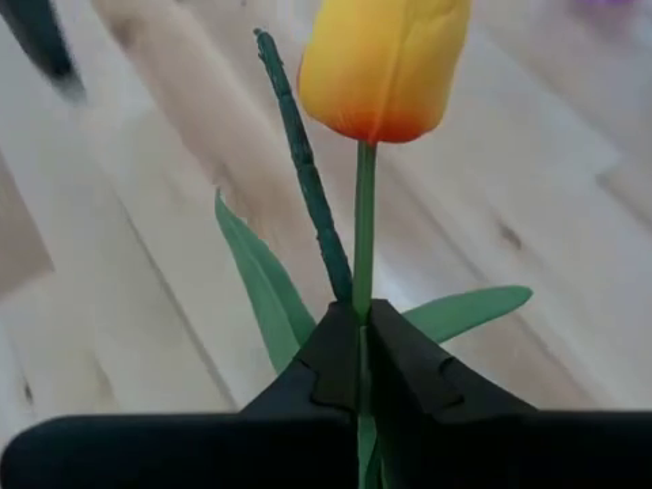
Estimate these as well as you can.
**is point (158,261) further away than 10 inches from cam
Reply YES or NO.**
NO

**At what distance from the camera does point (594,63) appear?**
Close to 9.4 inches.

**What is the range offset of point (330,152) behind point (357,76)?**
It's 5.6 inches deeper.

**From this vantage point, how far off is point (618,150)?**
About 8.7 inches.

